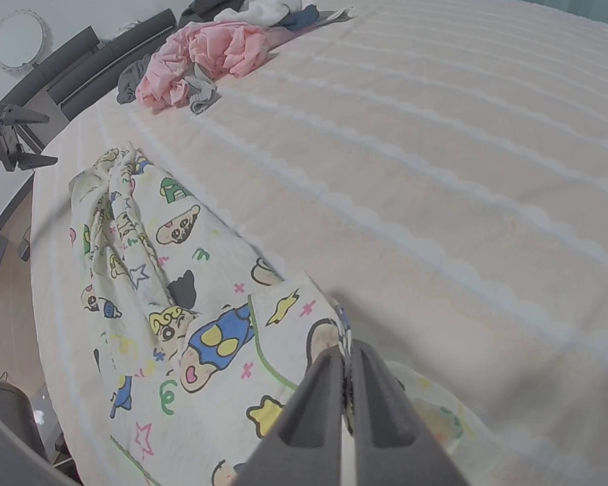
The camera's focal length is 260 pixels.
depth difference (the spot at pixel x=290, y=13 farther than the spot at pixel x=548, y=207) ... 30 centimetres
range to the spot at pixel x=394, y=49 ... 36 centimetres
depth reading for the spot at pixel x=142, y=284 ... 20 centimetres
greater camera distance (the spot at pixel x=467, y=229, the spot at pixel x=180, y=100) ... The spot at pixel x=180, y=100
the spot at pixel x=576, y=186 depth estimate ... 15 centimetres
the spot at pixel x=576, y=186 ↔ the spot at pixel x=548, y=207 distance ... 5 centimetres
